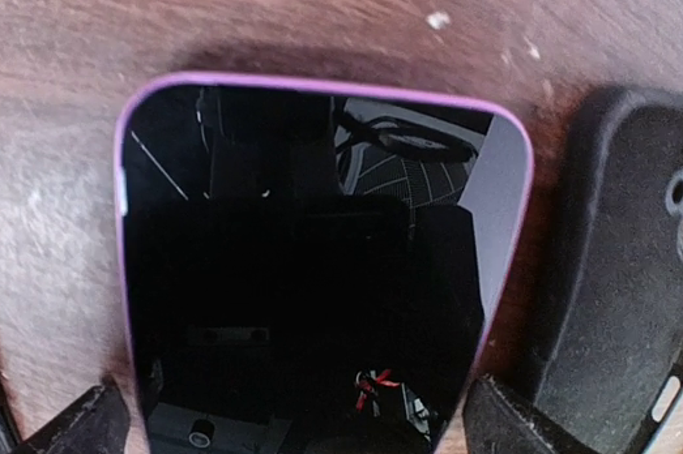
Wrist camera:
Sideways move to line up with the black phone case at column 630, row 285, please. 3.2 in to the right.
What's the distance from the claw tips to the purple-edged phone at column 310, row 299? ~1.4 in.
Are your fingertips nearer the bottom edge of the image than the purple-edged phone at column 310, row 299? Yes.
